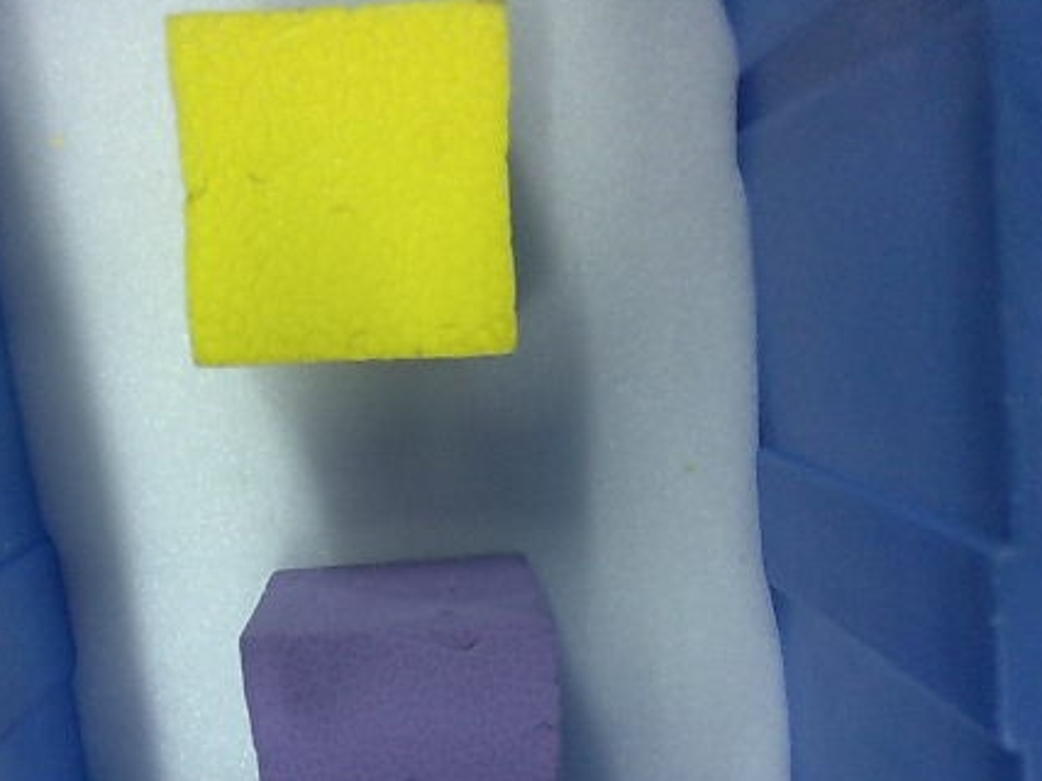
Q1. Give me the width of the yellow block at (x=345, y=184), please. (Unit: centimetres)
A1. 5.6 centimetres

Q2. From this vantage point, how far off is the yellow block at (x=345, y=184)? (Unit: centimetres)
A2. 19.6 centimetres

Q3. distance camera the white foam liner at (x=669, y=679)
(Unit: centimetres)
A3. 27.5 centimetres

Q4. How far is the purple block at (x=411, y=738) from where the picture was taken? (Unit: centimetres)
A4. 21.5 centimetres

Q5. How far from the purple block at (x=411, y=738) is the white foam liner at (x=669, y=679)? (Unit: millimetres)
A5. 88 millimetres

